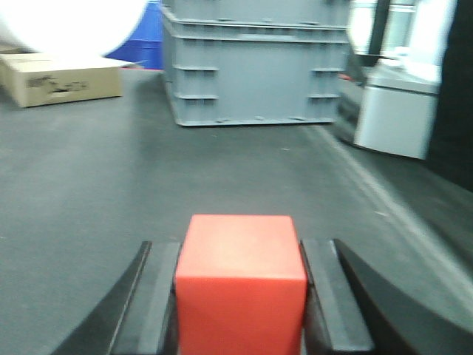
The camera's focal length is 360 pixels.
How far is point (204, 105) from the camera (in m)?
0.833
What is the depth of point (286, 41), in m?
0.815
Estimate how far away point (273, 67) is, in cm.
83.0
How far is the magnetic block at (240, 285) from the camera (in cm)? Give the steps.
Real size ≈ 3.2 cm
Endpoints: (176, 285), (306, 285)
Size in the image = 306 − 176 = 130 px
Depth = focal length × real size / size in the image = 360 × 3.2 / 130 = 8.9 cm
